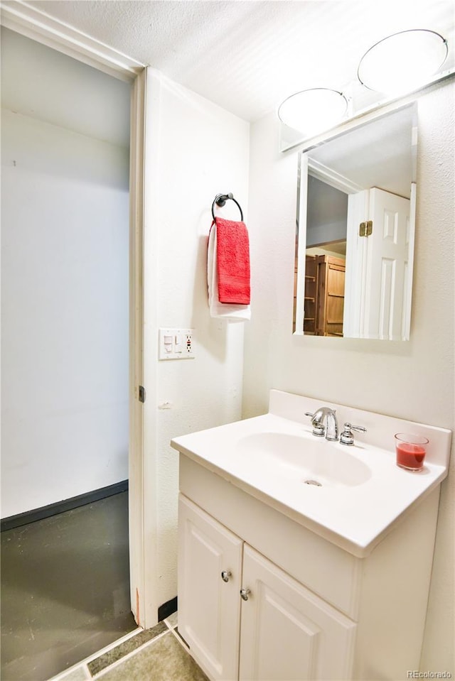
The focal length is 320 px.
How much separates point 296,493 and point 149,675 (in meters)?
0.95

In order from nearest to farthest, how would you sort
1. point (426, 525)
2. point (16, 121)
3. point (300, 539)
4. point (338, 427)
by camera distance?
1. point (300, 539)
2. point (426, 525)
3. point (338, 427)
4. point (16, 121)

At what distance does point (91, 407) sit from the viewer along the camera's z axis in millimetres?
2113

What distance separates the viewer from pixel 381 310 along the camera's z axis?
3.51 ft

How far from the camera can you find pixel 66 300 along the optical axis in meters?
1.97

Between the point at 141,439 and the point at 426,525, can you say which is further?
the point at 141,439

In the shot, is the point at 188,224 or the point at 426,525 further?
the point at 188,224

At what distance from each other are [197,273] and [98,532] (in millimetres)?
1597

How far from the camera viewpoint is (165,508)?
1298mm

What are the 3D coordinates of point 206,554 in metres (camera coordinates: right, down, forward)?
(-0.06, 0.65, 0.96)

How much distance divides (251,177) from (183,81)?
46 centimetres

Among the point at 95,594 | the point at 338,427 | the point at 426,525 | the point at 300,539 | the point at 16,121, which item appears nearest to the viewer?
the point at 300,539

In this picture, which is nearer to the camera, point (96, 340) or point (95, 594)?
point (95, 594)

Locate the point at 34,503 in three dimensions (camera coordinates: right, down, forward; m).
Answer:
(-1.16, 0.98, 1.91)

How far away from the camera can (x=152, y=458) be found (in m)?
1.25

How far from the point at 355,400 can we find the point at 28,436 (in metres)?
1.82

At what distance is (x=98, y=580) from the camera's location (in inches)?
58.7

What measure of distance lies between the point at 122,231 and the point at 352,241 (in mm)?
1595

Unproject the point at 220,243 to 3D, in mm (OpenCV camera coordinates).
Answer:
(-31, -396, 1298)

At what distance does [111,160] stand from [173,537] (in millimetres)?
2197

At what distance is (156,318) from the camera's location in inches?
48.8

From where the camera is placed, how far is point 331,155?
46.9 inches

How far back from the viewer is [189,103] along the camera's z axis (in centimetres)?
130
